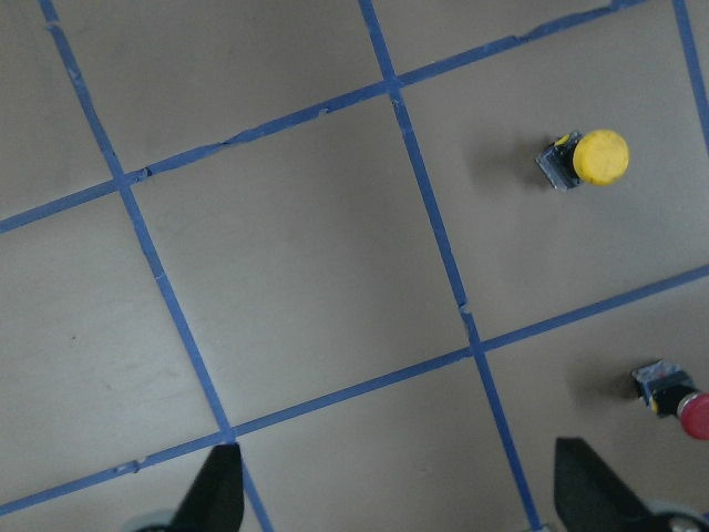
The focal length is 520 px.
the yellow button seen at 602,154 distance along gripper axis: 8.1 in
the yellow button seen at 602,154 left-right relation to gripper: right
